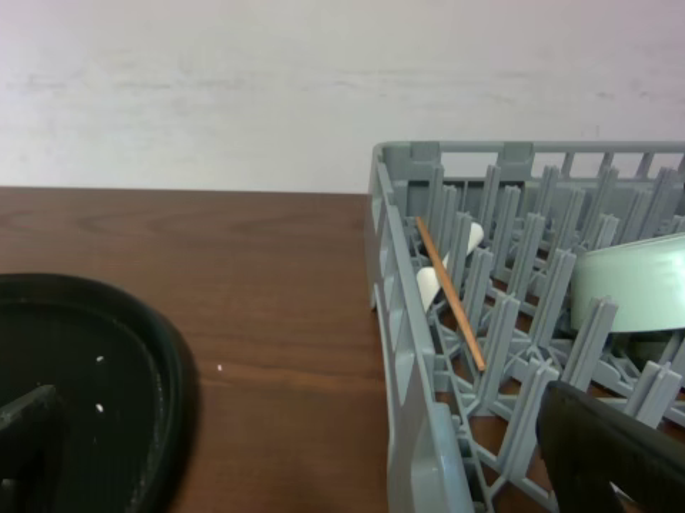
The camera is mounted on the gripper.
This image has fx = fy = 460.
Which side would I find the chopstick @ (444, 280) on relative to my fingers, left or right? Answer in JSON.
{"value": "right"}

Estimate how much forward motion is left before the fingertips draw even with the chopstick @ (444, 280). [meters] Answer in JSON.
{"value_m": 0.249}

